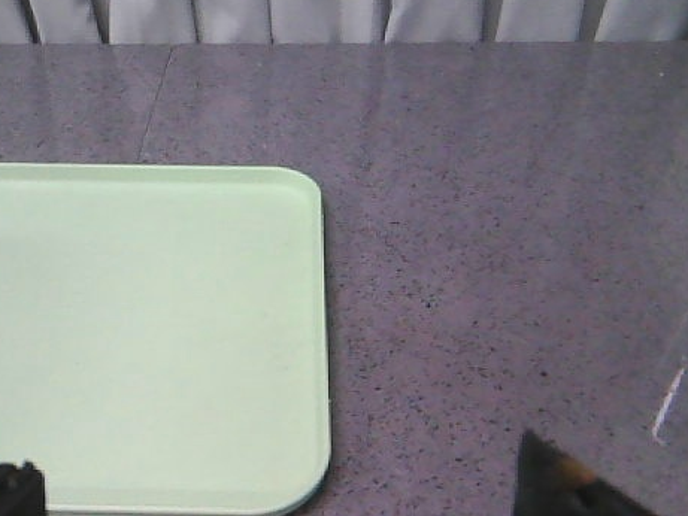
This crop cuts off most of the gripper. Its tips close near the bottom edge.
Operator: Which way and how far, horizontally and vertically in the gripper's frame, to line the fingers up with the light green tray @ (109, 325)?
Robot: The gripper should go 8.3 cm left and 7.2 cm down.
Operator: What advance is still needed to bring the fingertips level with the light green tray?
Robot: Roughly 25.9 cm ahead of the tips.
